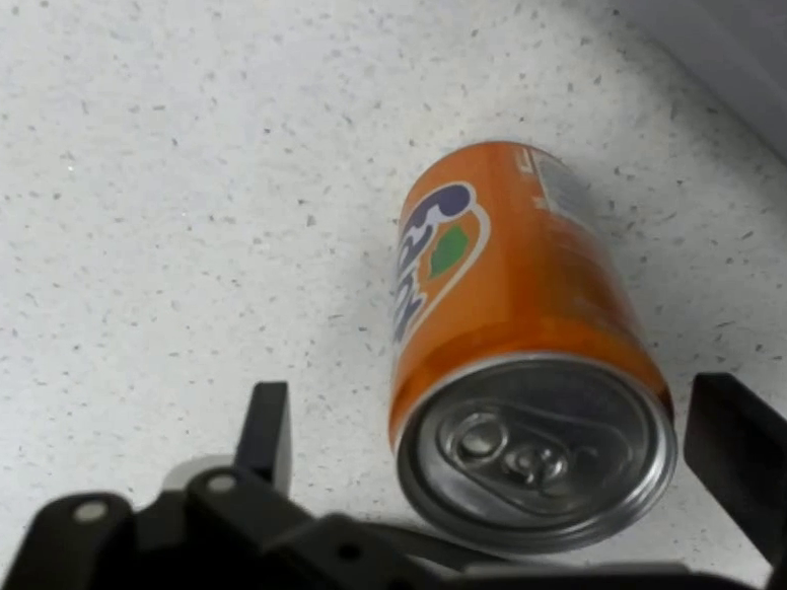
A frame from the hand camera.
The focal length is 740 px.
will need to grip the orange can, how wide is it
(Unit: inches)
1.9
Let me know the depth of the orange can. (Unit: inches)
5.5
